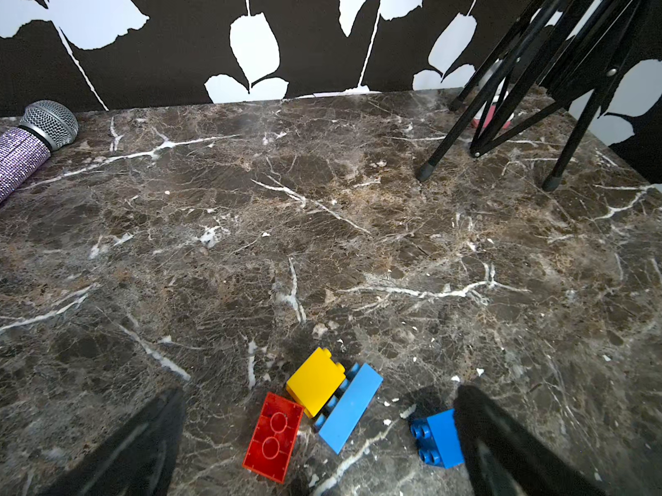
Prompt: Determine the lateral and vertical displacement of the end effector required to align it with the light blue brick at pixel (x=350, y=402) in the tool frame. In inches, please.
Response: 1.1 in right / 4.6 in down

Prompt: To grab the red brick at pixel (x=272, y=435), do I steer left or right?
Response: left

Prompt: What forward distance along the gripper's pointing direction separates the fingertips from the light blue brick at pixel (x=350, y=402), in inches?
Response: approximately 3.1 in

Prompt: Please report the distance between the fingertips and the yellow brick at pixel (x=315, y=380). In inches, please.
Response: approximately 5.6 in

